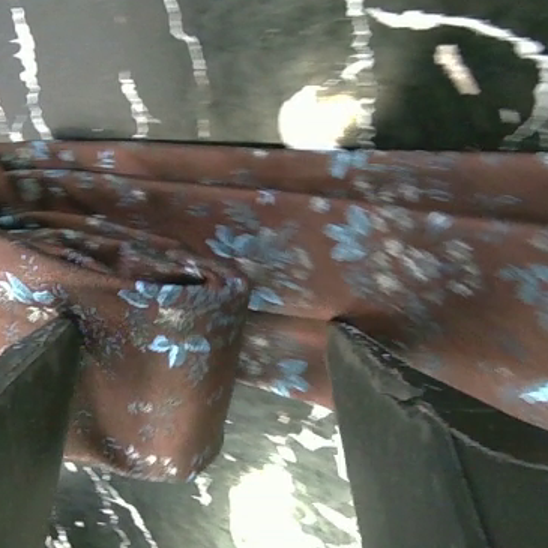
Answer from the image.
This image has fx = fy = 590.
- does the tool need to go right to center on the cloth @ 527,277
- yes
